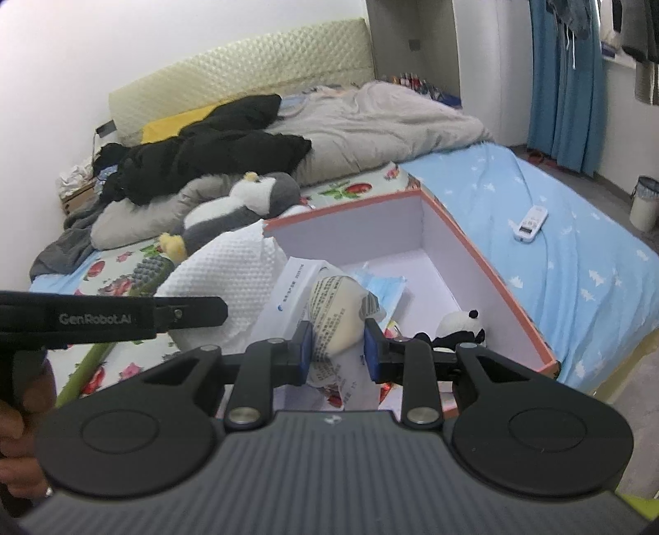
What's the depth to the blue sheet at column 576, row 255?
0.422m
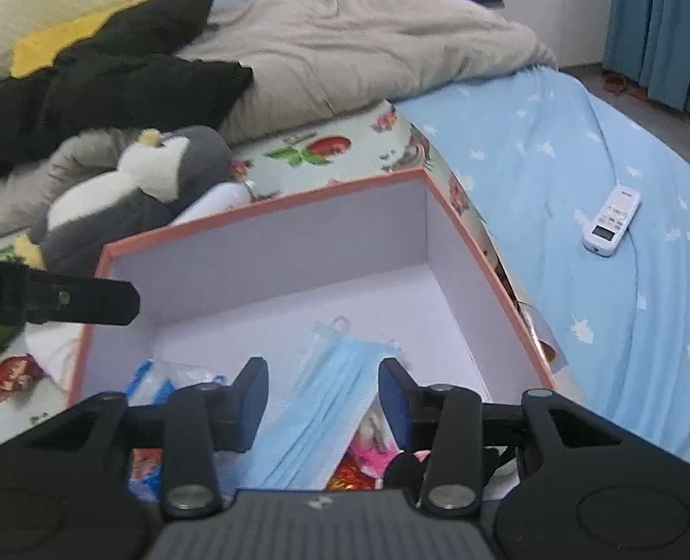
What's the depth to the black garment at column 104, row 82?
0.575m
